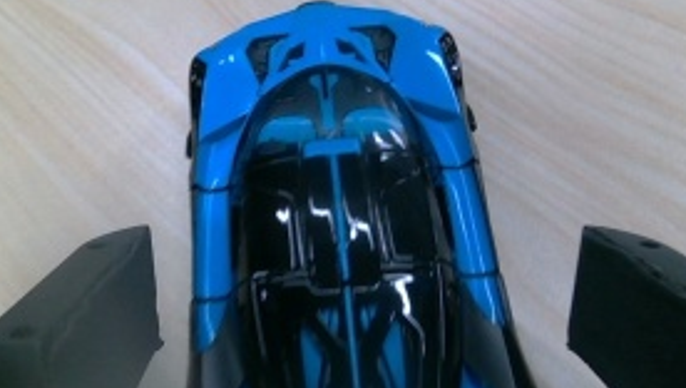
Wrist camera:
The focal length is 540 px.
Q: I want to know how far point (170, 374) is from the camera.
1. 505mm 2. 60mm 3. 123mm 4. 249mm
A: 3. 123mm
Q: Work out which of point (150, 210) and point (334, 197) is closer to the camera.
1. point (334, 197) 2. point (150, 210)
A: 1. point (334, 197)
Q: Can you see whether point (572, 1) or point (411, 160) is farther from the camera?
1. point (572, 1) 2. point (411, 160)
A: 1. point (572, 1)
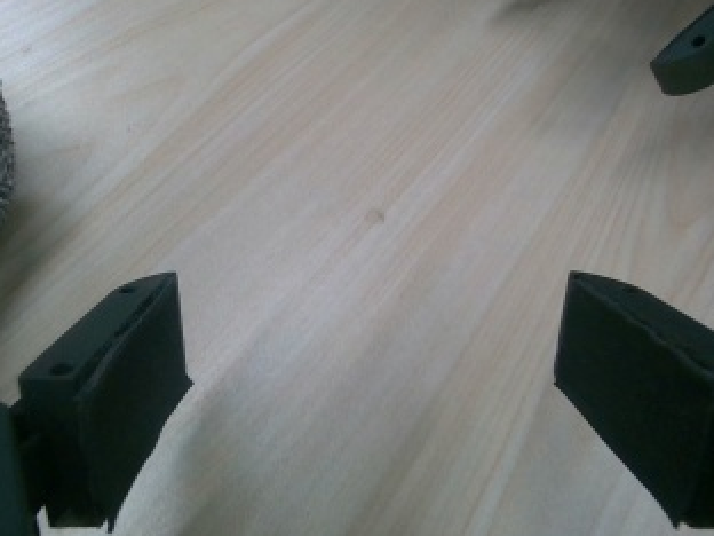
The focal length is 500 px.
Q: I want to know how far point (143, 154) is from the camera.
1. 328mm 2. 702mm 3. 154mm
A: 3. 154mm
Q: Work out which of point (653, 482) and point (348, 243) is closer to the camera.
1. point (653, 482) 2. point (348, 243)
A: 1. point (653, 482)
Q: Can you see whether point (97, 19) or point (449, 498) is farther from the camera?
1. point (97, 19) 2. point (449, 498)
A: 1. point (97, 19)
